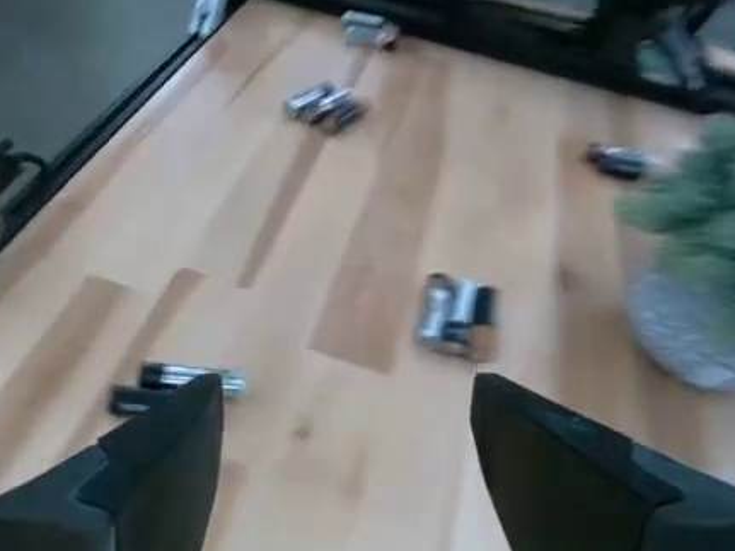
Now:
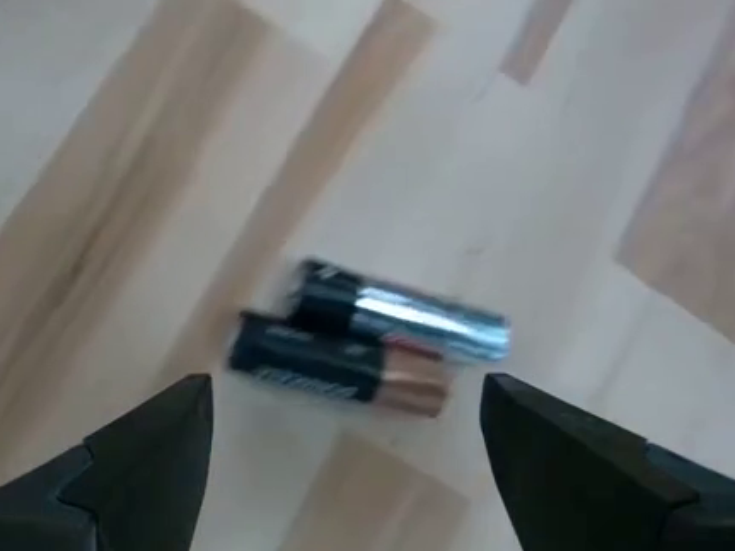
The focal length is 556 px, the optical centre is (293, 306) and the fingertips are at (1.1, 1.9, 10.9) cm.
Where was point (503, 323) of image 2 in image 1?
[239, 373]
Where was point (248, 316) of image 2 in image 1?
[118, 388]
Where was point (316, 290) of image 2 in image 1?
[147, 368]
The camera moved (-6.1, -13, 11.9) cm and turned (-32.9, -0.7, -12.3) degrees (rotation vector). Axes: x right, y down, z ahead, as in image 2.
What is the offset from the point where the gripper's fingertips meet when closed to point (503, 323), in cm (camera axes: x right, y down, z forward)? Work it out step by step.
In image 1: (239, 373)
Lens distortion: small
Without the rotation = (239, 373) rotated by (32.9, 0.7, 12.3) degrees = (264, 23)
Parallax in y = 23 − 323 = -300 px
Pixels from centre = 23 − 306 = -283 px
Depth = (focal length × move down − pixels from centre × move ahead) / parallax = (556 × (-13) − (-283) × 11.9) / (-300) = (-7228 − (-3367.7)) / (-300) = -3860.3 / (-300) = 12.9 cm
Right of the camera = (x − centre x) × depth / focal length = (503 − 293) × 12.9 / 556 = 4.9 cm
Down from the camera = (y − centre y) × depth / focal length = (323 − 306) × 12.9 / 556 = 0.4 cm
Offset = (right, down, depth) − fingertips = (4.9, 0.4, 12.9) − (1.1, 1.9, 10.9) = (3.8, -1.5, 2.0) cm
Between the fingers? no
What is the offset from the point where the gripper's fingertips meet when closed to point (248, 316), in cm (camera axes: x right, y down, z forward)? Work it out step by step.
In image 1: (118, 388)
Lens distortion: small
Without the rotation = (118, 388) rotated by (32.9, 0.7, 12.3) degrees = (130, 10)
Parallax in y = 10 − 316 = -306 px
Pixels from centre = 10 − 306 = -296 px
Depth = (focal length × move down − pixels from centre × move ahead) / parallax = (556 × (-13) − (-296) × 11.9) / (-306) = (-7228 − (-3522.4)) / (-306) = -3705.6 / (-306) = 12.1 cm
Right of the camera = (x − centre x) × depth / focal length = (248 − 293) × 12.1 / 556 = -1.0 cm
Down from the camera = (y − centre y) × depth / focal length = (316 − 306) × 12.1 / 556 = 0.2 cm
Offset = (right, down, depth) − fingertips = (-1.0, 0.2, 12.1) − (1.1, 1.9, 10.9) = (-2.1, -1.7, 1.2) cm
Between the fingers? no
